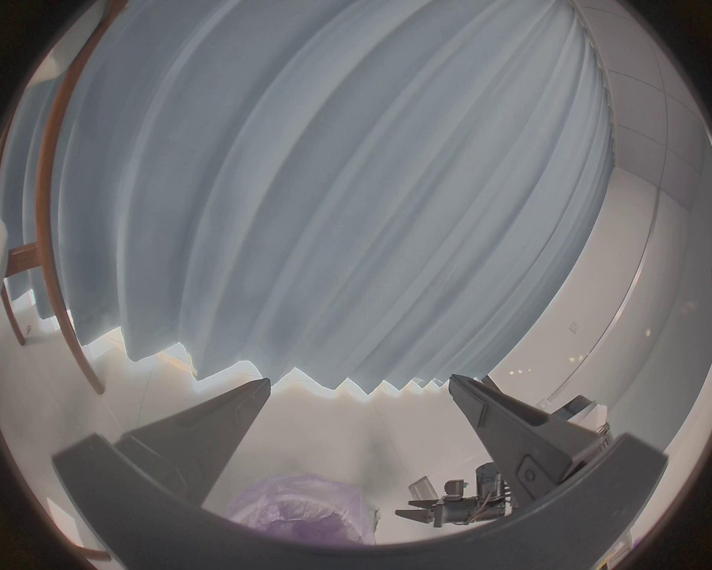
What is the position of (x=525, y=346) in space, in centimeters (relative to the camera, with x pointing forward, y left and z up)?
(126.4, -142.5, -51.9)

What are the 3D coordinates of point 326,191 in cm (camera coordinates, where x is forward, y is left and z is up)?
(33.8, 5.8, 17.5)

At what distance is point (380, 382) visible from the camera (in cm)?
69.1

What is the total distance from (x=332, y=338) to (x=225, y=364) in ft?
1.078

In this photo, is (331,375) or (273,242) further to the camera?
(331,375)

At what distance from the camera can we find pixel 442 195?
16.13 inches

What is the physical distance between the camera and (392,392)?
834 mm

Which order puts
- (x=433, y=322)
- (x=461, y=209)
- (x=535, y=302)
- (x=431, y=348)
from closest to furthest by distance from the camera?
1. (x=461, y=209)
2. (x=433, y=322)
3. (x=431, y=348)
4. (x=535, y=302)

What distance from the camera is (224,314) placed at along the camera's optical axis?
0.355 meters

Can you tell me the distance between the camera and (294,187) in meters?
0.291

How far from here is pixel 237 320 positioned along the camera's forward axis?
40.3 cm

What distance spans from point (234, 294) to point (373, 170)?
0.364m

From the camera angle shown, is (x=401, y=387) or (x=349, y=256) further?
(x=401, y=387)

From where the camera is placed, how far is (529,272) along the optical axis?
71.2 centimetres

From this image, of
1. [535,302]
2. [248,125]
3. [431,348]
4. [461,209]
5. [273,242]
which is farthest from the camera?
[535,302]

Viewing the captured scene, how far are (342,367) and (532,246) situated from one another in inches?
35.05

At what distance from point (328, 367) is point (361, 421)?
0.257 m

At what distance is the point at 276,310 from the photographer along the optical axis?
43.9 centimetres

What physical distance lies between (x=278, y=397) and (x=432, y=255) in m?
0.627

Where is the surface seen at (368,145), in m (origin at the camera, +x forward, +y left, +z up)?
(0.314, -0.022, 0.262)

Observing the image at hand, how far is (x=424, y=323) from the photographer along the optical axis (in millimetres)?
600

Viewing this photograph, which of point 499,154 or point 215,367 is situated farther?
point 215,367

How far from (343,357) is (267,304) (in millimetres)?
287
